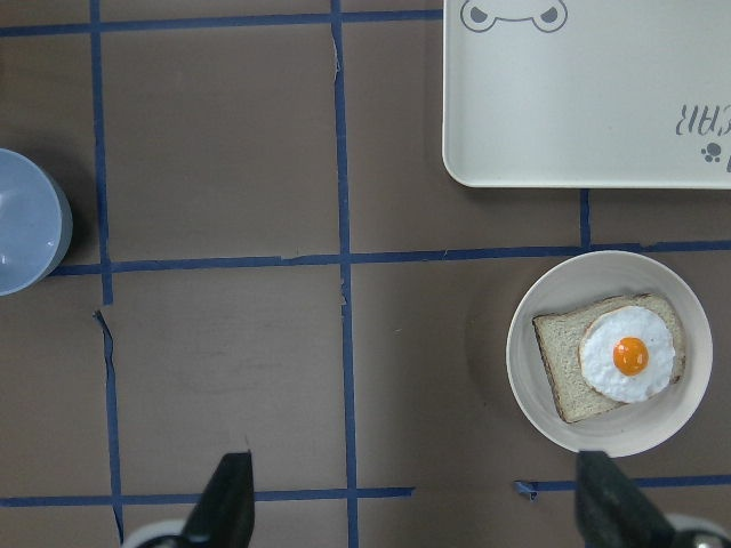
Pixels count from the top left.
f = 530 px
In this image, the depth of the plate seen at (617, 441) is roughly 514mm.
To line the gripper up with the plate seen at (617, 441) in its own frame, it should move 226mm right and 142mm down.
